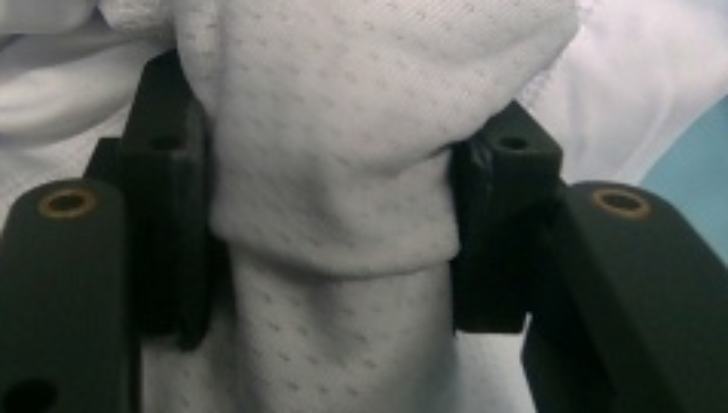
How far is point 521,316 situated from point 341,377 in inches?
1.07

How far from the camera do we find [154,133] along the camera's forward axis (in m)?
0.079

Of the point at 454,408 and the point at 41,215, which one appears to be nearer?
the point at 41,215

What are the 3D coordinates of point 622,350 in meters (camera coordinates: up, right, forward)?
(-0.013, 0.024, 0.068)

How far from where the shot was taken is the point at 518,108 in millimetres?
91

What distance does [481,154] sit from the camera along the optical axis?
0.084 metres

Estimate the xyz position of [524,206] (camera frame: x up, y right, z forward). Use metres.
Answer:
(0.000, 0.019, 0.085)

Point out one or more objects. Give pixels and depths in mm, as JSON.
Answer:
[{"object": "cloth", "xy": [334, 105], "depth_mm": 77}]

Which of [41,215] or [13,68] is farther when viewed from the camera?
[13,68]

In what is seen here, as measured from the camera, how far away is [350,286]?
8.2 cm

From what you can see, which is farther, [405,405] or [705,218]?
[705,218]

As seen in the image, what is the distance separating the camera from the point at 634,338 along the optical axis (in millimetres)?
66

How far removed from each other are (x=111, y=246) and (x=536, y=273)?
0.053m

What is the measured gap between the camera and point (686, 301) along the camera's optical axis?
0.230ft

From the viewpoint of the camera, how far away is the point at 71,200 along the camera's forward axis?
74 mm

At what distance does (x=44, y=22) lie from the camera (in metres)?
0.090

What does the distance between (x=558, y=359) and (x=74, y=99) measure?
2.98 inches

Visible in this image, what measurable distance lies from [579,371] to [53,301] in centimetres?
5.8
